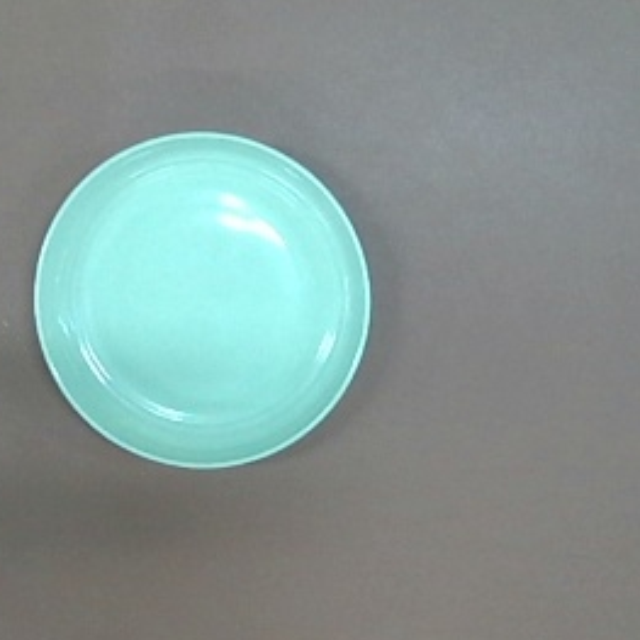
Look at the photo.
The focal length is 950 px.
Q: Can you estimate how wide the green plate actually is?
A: 20cm
